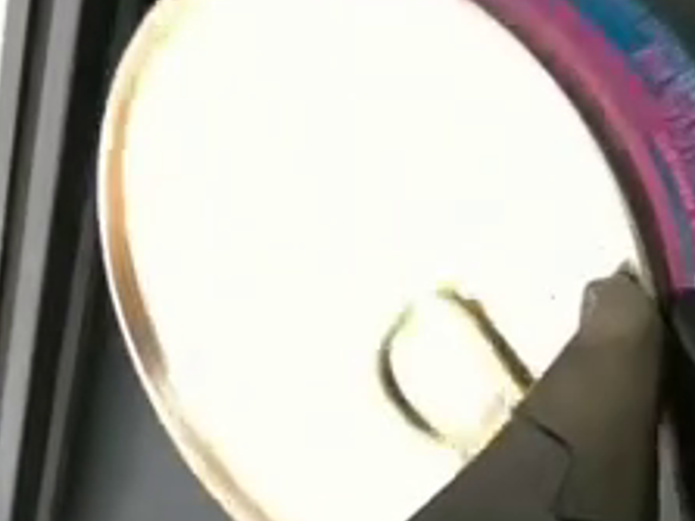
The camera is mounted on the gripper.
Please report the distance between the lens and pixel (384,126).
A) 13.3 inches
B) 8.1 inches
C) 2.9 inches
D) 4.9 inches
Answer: D
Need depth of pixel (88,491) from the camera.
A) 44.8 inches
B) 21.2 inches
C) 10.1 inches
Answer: C
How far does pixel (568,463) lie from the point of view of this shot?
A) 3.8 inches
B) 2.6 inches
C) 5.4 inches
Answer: B
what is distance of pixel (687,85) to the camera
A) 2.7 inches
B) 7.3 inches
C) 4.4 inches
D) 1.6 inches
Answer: C
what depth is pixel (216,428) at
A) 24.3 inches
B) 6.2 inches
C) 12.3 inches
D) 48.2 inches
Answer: B
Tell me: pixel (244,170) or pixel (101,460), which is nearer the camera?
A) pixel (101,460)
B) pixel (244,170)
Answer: B
